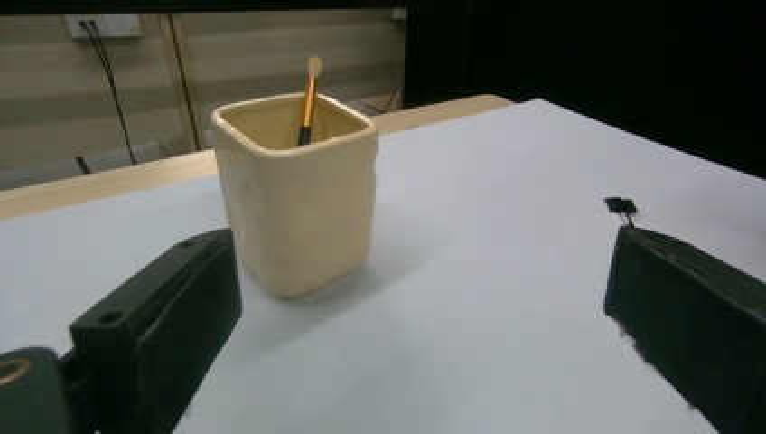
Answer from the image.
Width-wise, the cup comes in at 11.1 centimeters.
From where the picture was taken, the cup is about 21.7 centimeters away.
